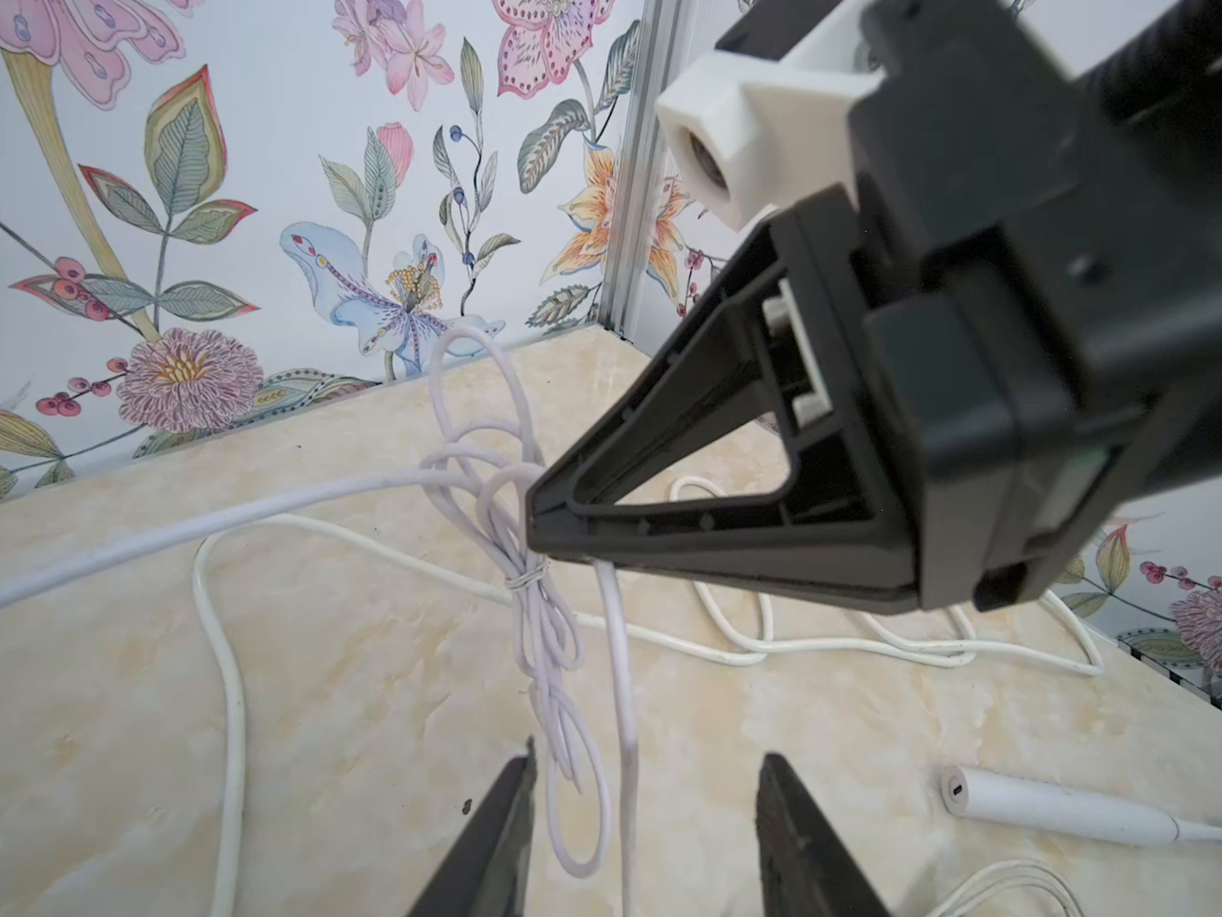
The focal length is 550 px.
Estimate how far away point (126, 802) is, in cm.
24.3
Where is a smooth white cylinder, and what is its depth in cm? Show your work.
Position in the image: (992, 797)
Endpoints: (939, 787), (1178, 827)
Size in pixels = sqrt((1178 - 939)^2 + (827 - 787)^2) = 242 px
Physical size ≈ 14.0 cm
Depth = focal length * physical size / size in pixels = 550 * 14.0 / 242 = 31.8 cm
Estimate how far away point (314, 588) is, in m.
0.341
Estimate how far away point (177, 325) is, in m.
0.392
